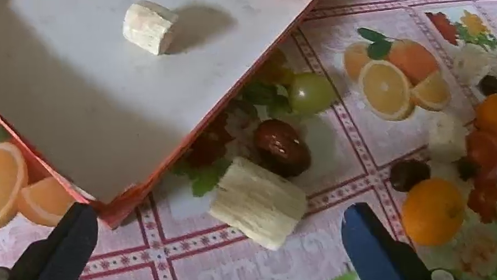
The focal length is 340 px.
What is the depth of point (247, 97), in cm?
19.0
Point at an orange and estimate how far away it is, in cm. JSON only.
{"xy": [433, 211], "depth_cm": 13.6}
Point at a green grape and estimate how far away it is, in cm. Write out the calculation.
Location: (311, 92)
Endpoints: (312, 73), (312, 114)
Span in pixels = 114 − 73 = 41 px
Physical span ≈ 2.2 cm
Depth = focal length × physical span / span in pixels = 340 × 2.2 / 41 = 18.2 cm
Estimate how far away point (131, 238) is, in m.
0.140
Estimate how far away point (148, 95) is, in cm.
17.3
